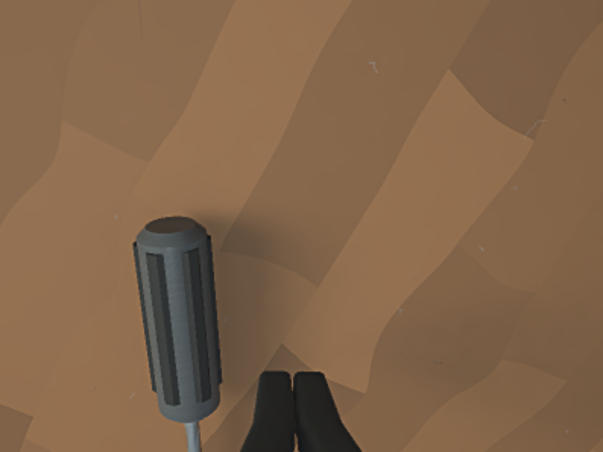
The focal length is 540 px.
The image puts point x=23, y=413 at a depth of 18.5cm.
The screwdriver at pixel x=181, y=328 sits 15.4cm from the camera.
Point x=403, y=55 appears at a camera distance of 15.5cm.
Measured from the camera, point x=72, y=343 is 17.7cm away.
